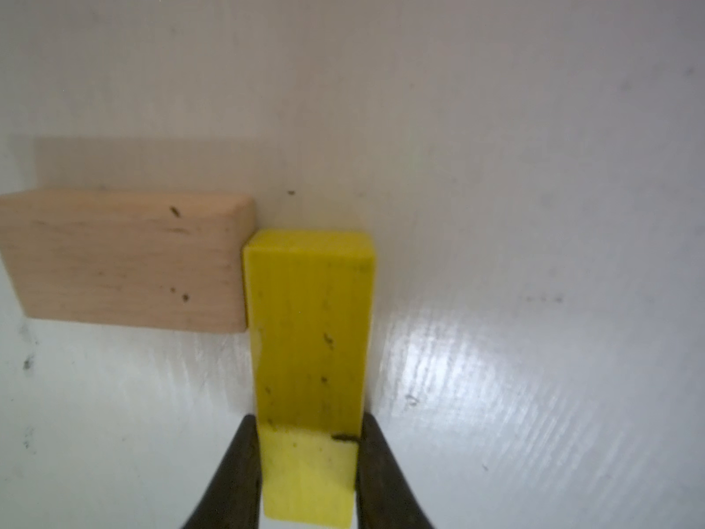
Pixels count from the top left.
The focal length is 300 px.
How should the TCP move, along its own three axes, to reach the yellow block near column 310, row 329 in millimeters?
0 to the right, 46 up, 9 back
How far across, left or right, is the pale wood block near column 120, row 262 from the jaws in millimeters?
42 to the left
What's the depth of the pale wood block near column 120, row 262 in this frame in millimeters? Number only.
65
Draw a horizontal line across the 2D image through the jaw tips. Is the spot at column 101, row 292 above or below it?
above
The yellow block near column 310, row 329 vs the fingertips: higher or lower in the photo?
higher
